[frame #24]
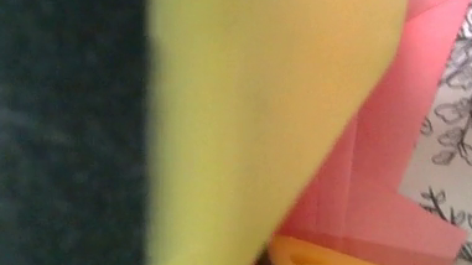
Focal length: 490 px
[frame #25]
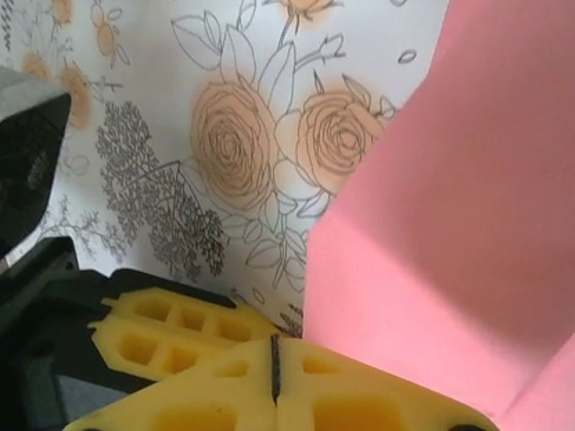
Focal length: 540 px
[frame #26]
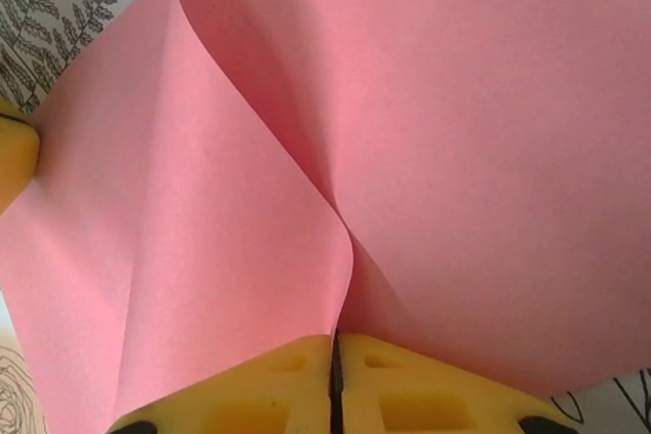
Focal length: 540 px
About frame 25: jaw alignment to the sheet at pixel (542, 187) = right 1.8 inches, up 1.1 inches
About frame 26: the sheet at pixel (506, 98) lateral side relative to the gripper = right
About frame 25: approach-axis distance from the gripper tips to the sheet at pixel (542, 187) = 0.5 inches
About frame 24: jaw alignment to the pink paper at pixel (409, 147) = right 1.2 inches, up 1.0 inches
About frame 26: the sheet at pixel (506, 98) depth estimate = 3.1 inches
